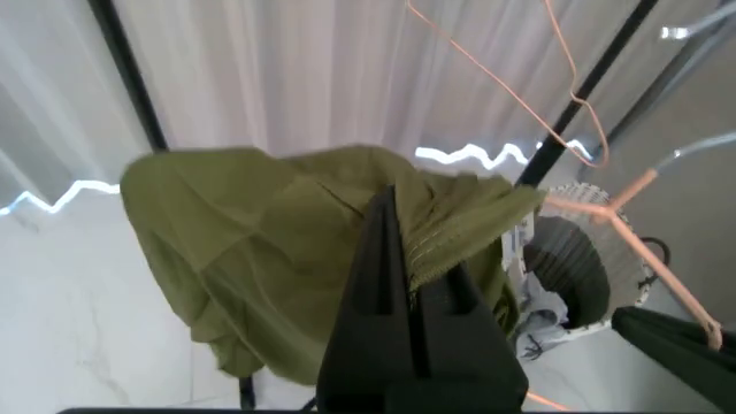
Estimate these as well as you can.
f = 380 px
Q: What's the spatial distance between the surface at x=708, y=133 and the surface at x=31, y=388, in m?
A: 2.276 meters
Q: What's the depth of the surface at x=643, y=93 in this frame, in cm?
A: 167.9 centimeters
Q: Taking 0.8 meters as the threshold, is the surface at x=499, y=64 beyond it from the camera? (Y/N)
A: Y
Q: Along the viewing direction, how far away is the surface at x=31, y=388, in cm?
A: 100.8 centimeters
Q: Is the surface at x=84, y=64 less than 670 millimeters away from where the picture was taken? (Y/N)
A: N
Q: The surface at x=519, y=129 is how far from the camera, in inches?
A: 66.4 inches
